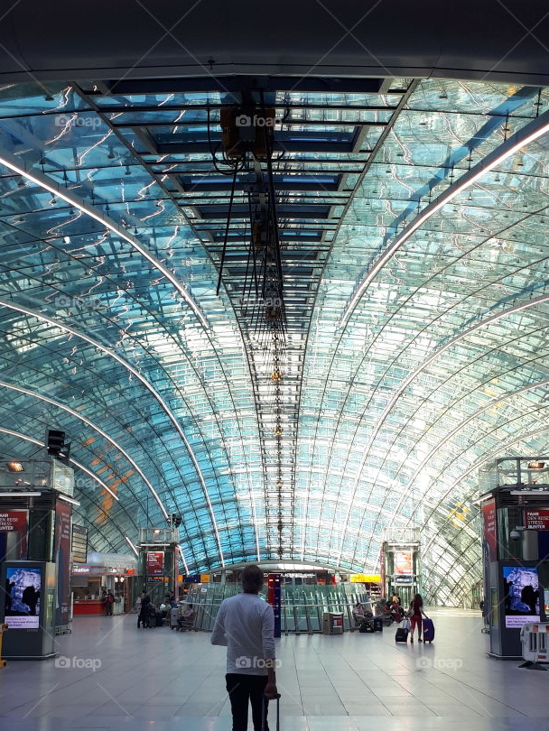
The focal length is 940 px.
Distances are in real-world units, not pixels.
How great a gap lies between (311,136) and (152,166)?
4.72 metres

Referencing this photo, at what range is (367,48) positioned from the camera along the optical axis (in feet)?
20.1

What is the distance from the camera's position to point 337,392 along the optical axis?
210 ft

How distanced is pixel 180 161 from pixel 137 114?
3560 millimetres

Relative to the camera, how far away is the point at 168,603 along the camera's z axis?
2018 inches

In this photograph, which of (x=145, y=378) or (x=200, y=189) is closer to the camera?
(x=200, y=189)

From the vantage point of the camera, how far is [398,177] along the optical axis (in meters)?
28.8

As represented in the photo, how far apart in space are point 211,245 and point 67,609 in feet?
46.2

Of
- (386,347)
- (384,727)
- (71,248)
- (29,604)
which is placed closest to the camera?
(384,727)

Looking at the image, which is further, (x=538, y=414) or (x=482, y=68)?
(x=538, y=414)

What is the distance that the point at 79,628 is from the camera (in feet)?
136

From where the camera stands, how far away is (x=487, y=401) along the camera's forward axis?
60507mm

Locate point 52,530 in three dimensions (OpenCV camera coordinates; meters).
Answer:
(-6.42, 4.77, 26.73)

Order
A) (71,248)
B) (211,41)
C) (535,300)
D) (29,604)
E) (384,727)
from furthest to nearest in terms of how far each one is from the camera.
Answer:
(535,300)
(71,248)
(29,604)
(384,727)
(211,41)

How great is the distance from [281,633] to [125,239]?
16715 millimetres

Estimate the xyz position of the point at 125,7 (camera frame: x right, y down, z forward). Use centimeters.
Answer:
(-92, -220, 592)

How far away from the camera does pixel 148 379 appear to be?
57024 mm

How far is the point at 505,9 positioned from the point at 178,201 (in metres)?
23.0

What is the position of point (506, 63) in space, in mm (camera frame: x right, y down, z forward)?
(1482, -1930, 6235)

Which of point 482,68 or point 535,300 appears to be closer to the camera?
point 482,68

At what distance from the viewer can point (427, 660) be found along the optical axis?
24.3 meters

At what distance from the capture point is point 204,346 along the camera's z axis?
52712 millimetres

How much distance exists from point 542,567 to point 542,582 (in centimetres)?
42
